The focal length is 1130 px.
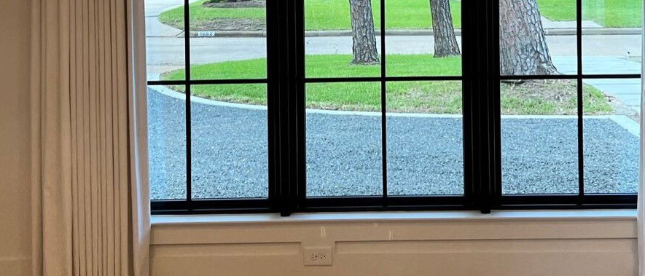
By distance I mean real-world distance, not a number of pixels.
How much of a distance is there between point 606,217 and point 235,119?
194cm

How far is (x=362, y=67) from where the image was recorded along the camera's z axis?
5.69 m

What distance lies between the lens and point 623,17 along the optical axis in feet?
18.5

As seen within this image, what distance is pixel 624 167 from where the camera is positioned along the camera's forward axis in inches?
225

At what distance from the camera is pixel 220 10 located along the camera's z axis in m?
5.71

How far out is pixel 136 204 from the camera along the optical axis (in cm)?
549

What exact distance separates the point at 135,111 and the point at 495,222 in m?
1.86

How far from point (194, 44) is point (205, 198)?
0.79 m

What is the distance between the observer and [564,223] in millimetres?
5582

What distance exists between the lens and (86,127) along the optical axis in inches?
215

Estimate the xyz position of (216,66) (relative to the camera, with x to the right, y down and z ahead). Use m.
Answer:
(-0.53, -0.36, 5.73)

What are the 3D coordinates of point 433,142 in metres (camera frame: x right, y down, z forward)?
(0.57, 0.02, 5.74)

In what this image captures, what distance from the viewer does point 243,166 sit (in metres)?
5.81

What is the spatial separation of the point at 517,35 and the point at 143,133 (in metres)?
1.92

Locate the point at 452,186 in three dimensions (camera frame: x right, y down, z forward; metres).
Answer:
(0.67, 0.25, 5.77)

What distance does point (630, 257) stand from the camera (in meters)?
5.58

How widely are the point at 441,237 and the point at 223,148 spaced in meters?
1.20

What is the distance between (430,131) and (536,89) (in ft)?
1.90
